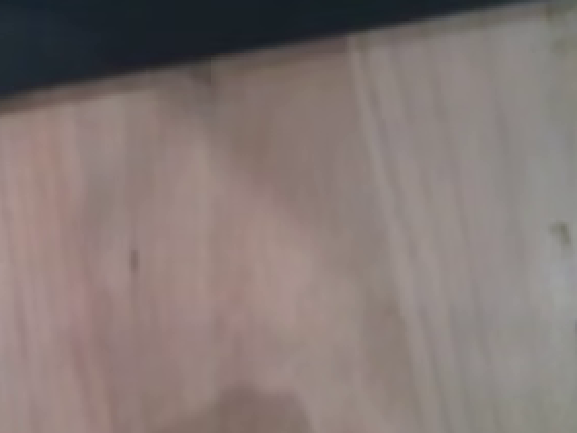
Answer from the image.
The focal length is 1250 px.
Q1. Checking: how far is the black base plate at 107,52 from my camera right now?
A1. The depth is 16.8 cm.

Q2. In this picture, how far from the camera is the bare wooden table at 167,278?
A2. Maybe 17.3 cm.

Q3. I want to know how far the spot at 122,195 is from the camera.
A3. Close to 17.2 cm.

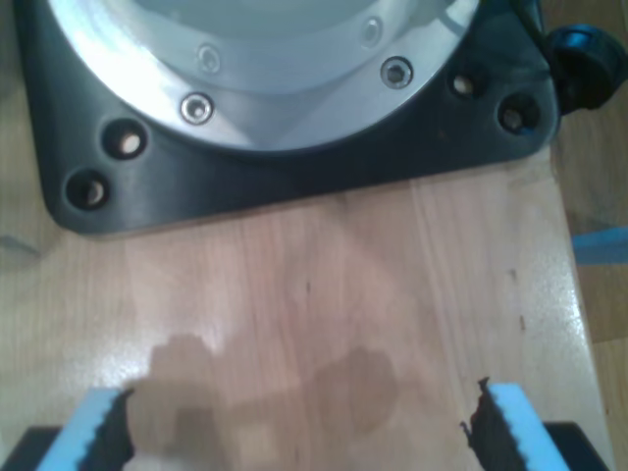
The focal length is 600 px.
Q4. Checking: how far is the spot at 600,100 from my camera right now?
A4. The depth is 17.8 cm.

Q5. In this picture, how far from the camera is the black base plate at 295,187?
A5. Maybe 17.0 cm.

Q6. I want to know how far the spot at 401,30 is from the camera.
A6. Close to 11.4 cm.

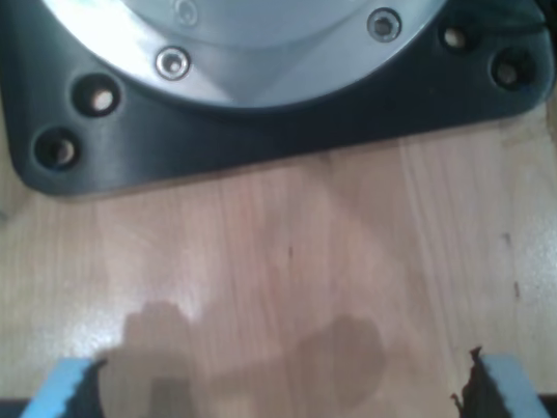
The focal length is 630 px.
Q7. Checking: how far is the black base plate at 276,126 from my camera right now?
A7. The depth is 15.6 cm.

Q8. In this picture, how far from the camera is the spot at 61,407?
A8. Maybe 11.1 cm.

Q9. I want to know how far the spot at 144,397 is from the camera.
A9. Close to 17.2 cm.

